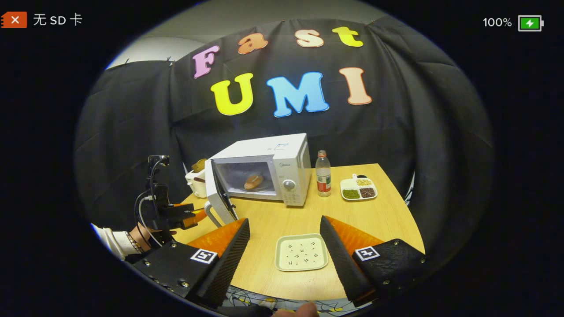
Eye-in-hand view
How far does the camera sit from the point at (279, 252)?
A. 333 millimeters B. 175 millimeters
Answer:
A
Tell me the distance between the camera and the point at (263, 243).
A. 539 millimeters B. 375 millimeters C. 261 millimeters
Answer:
B
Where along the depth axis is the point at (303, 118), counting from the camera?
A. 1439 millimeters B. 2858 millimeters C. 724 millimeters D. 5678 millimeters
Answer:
C
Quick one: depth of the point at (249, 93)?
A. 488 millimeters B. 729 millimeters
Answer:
B
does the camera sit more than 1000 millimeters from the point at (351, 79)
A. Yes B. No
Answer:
B
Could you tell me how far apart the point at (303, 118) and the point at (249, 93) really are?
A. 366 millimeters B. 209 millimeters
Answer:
A
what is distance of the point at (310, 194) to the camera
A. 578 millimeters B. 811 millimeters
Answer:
A
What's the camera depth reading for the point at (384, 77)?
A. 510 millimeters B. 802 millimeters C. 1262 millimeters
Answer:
A
